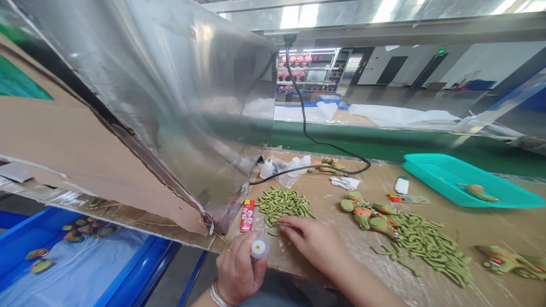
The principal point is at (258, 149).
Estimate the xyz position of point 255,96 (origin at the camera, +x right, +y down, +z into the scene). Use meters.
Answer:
(-0.009, -0.205, 0.386)

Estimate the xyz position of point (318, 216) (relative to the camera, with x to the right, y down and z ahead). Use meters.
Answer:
(0.142, 0.210, 0.317)

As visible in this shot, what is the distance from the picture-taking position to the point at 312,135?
677 millimetres

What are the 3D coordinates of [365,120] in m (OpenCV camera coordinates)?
(0.701, -0.253, 0.876)

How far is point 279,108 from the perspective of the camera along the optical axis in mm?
1001

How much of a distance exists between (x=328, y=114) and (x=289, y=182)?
753mm

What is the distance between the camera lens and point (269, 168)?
1.267 ft

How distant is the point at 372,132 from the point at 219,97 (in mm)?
817

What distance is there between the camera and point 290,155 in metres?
0.521

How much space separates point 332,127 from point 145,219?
3.099ft

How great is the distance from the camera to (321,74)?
4.309 m

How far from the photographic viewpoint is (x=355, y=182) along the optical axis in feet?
1.228

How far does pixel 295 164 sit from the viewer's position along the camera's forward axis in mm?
394

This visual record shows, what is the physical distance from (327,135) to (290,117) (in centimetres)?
34.0

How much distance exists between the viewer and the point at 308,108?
93.9cm

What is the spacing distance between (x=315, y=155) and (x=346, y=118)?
63.6 cm

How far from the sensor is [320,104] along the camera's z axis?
976 mm
